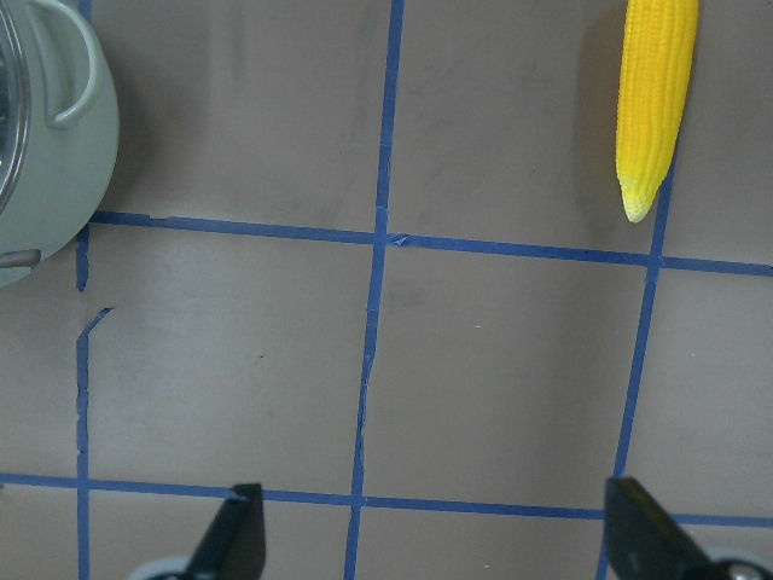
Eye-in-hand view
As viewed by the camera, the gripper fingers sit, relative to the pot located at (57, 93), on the right.
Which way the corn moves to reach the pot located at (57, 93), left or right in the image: left.
